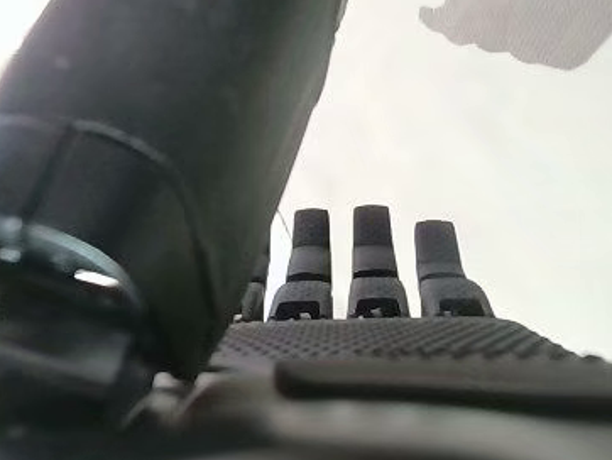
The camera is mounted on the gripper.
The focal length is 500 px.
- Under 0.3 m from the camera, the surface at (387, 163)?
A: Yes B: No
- B
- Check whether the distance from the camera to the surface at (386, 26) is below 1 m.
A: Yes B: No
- A
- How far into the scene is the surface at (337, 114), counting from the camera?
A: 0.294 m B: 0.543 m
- B
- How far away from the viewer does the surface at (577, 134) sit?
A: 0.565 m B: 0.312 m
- B
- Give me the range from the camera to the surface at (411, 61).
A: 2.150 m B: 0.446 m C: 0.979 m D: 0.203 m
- B
